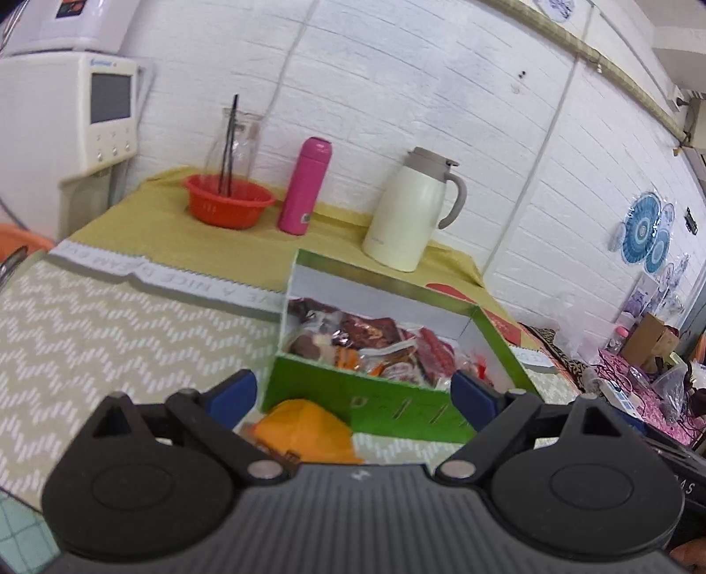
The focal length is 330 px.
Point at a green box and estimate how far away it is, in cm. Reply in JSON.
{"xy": [373, 405], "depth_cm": 25.3}
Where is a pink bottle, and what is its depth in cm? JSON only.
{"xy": [314, 156], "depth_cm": 57.9}
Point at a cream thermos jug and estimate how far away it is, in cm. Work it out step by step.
Location: (408, 212)
Edges: (382, 263), (449, 159)
Apparent span = √((449 - 382)² + (263 - 159)²) = 124 px
True span ≈ 25.7 cm
Depth = focal length · true span / apparent span = 330 · 25.7 / 124 = 68.4 cm
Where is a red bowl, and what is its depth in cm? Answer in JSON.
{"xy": [209, 208], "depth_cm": 50.2}
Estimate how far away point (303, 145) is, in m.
0.577
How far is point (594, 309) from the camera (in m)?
1.075
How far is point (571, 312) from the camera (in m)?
0.916
